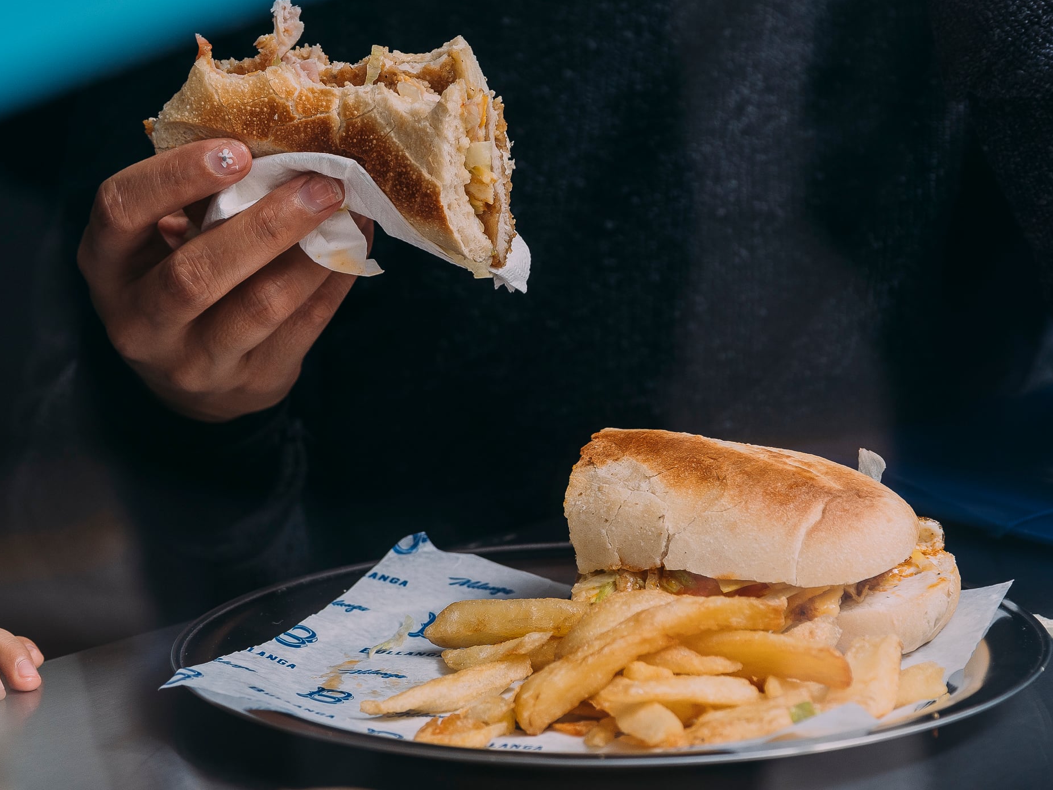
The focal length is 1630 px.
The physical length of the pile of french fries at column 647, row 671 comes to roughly 0.164 m.
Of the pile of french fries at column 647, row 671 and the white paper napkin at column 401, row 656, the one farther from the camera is the white paper napkin.
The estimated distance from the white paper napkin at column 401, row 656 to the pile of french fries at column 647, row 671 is 0.113 m.
